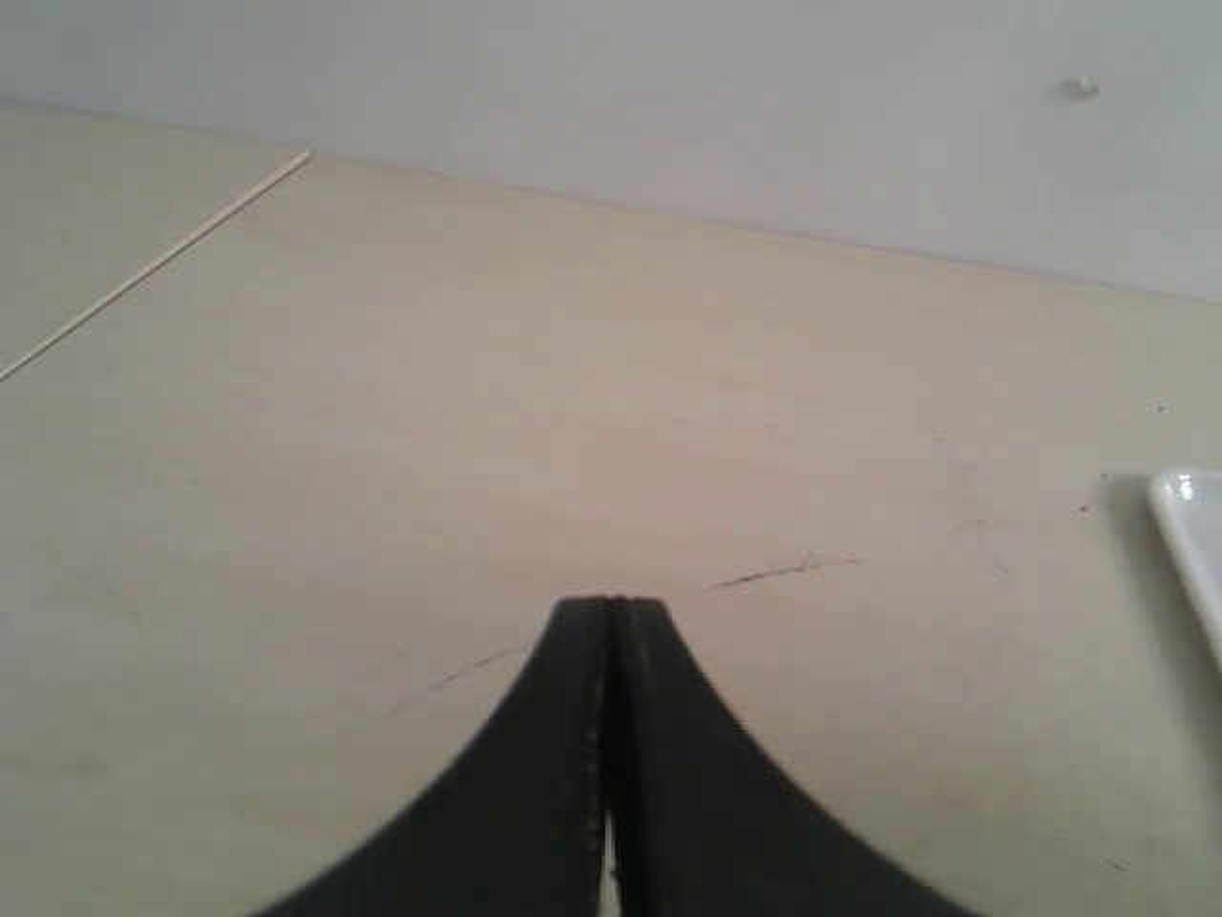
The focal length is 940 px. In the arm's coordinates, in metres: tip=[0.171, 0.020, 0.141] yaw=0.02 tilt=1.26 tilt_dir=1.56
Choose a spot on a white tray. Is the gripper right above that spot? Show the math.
White tray: pixel (1186, 497)
Going straight down, the gripper lands: below the image
Offset right in the image ≈ 0.287 m
Offset up in the image ≈ 0.252 m
Image right, in the arm's axes = (cos(yaw), sin(yaw)) = (cos(0.02), sin(0.02)) = (1.000, 0.020)
Image up, in the arm's axes = (-sin(yaw), cos(yaw)) = (-0.020, 1.000)
Move = offset right × image right + offset up × image up = 0.287 × (1.000, 0.020) + 0.252 × (-0.020, 1.000) = (0.282, 0.258) m
New position = tip + move = (0.171, 0.020) + (0.282, 0.258) = (0.453, 0.278) m
Distance to move = √(0.282² + 0.258²) = 0.382 m
Lined up (within 0.02 m)? 0.382 ≥ 0.02, so no
